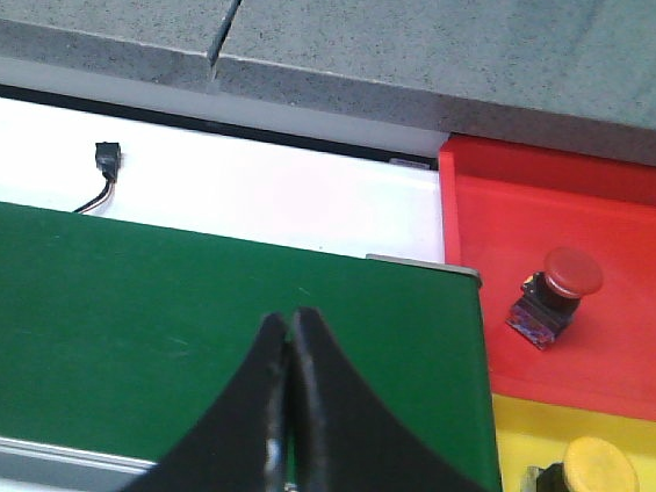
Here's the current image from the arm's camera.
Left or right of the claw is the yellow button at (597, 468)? Right.
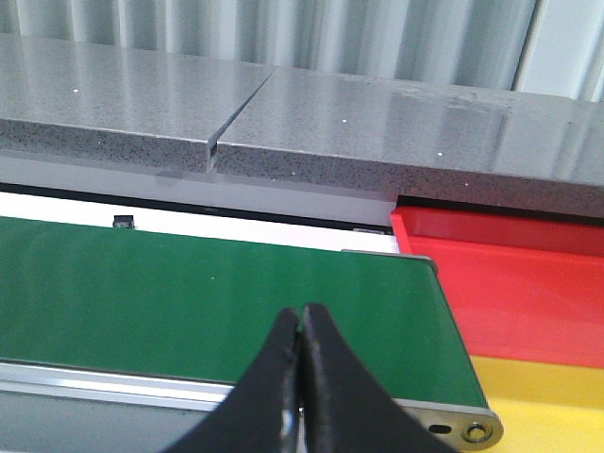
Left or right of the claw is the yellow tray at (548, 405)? Right.
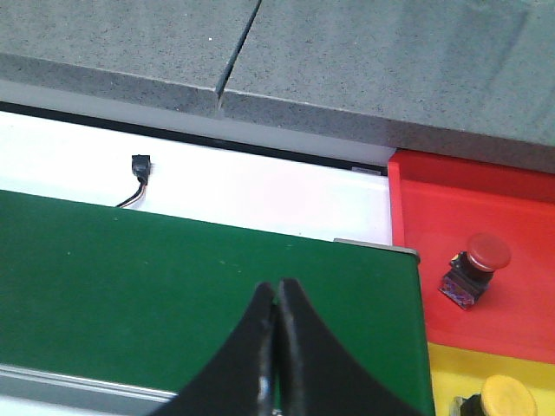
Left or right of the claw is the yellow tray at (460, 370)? Right.
